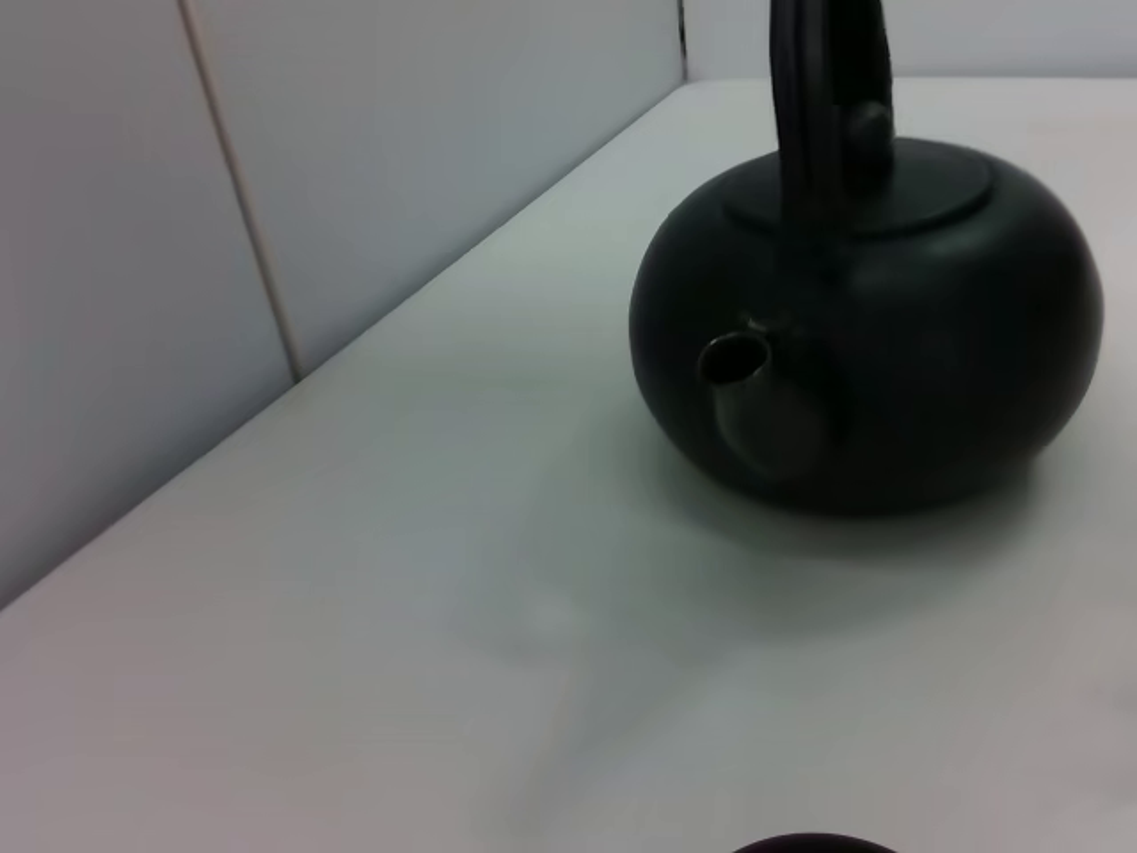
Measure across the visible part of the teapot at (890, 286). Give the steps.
Physical span ≈ 12.2 cm
Endpoints: (697, 190), (1087, 385)
Span in pixels = √((1087 - 697)² + (385 - 190)²) = 436 px
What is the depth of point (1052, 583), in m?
0.28
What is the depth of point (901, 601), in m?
0.28
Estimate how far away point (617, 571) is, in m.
0.31
